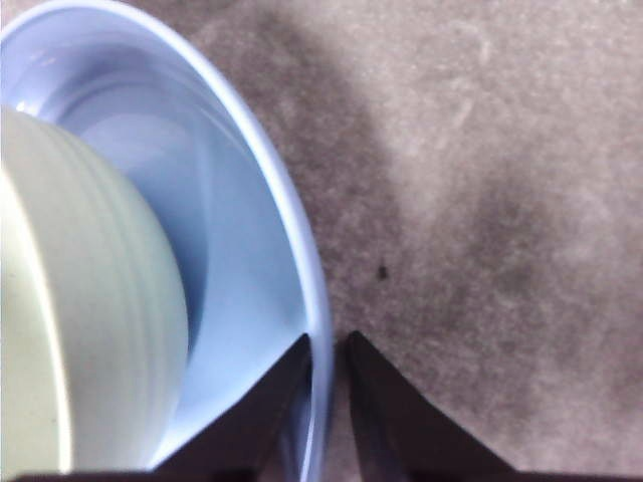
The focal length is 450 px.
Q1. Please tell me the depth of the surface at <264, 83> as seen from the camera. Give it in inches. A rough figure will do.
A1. 5 inches

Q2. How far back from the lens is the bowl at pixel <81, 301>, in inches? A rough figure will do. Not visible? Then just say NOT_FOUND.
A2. 4 inches

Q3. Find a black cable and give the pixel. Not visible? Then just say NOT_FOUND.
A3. NOT_FOUND

